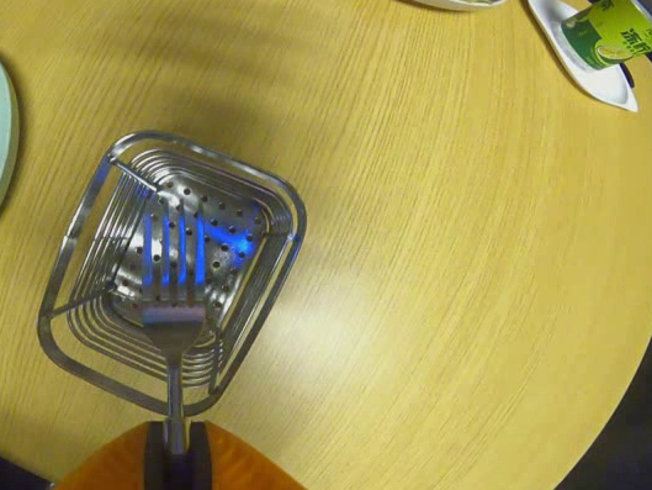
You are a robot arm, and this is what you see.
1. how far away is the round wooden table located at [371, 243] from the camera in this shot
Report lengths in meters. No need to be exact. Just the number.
0.24
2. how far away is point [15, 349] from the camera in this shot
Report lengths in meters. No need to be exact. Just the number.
0.19
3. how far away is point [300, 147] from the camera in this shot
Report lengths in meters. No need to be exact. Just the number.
0.24
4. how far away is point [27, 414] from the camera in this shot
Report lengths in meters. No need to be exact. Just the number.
0.19
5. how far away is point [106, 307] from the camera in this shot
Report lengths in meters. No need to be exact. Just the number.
0.20
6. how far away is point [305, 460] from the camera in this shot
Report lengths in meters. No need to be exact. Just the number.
0.23
